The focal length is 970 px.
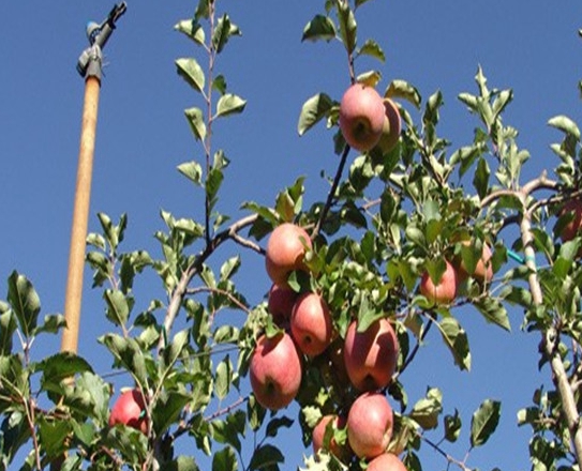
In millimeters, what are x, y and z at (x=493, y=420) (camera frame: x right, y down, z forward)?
(605, 552, 2898)

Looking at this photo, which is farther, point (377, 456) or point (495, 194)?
point (495, 194)

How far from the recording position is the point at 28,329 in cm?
243

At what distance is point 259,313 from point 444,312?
0.59m

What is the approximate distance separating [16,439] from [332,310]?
98 cm

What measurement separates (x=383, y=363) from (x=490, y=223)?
796 millimetres

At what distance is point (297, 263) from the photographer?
2947 millimetres

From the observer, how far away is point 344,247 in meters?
2.99

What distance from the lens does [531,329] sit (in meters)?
2.98

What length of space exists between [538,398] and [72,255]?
169 centimetres

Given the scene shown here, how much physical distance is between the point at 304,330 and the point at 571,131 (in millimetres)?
1303

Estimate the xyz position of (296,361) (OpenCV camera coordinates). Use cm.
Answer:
(2, 37, 285)

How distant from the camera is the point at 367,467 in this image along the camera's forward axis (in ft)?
8.98

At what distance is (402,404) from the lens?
295 cm

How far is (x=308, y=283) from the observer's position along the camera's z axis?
2.96 metres

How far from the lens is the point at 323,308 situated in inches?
113

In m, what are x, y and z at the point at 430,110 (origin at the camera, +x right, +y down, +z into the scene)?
(0.50, -0.45, 3.48)

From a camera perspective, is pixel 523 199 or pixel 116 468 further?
pixel 523 199

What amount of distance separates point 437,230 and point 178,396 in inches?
37.4

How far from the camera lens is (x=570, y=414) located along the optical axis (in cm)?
276

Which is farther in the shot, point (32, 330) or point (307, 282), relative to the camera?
point (307, 282)
